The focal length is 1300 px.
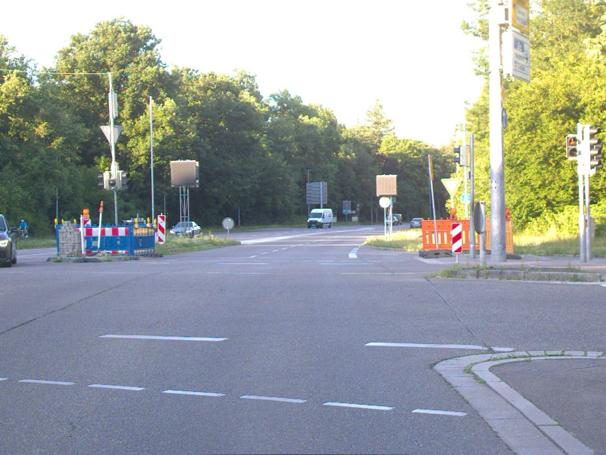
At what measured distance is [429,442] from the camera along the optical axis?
8.25m

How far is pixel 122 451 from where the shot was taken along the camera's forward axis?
7.94 m

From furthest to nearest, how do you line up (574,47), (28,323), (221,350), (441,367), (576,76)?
(574,47)
(576,76)
(28,323)
(221,350)
(441,367)

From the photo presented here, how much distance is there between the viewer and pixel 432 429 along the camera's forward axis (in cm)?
862

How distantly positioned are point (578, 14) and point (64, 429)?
70.2 m

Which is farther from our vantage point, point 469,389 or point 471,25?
point 471,25

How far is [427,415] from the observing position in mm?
9140

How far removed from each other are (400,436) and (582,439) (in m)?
1.16

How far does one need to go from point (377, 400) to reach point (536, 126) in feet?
173

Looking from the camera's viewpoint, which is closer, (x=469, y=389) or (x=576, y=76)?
(x=469, y=389)

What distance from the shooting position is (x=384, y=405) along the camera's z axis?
9.64 meters

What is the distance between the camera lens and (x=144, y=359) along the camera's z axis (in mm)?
12368

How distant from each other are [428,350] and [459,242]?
66.6ft

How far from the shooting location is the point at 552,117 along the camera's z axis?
62.2 m

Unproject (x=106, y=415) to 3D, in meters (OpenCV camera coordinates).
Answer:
(-1.38, 1.32, 9.13)

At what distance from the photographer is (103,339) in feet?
47.2

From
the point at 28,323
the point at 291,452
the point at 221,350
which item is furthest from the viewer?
the point at 28,323

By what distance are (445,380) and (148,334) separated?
4.87 meters

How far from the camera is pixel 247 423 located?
8.80 m

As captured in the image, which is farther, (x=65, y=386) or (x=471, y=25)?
(x=471, y=25)

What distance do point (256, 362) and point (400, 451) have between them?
4.33 metres

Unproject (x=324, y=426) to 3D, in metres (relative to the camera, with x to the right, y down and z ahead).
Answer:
(0.14, 1.32, 8.70)

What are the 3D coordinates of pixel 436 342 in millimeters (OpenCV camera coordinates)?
(1392, 1188, 13569)
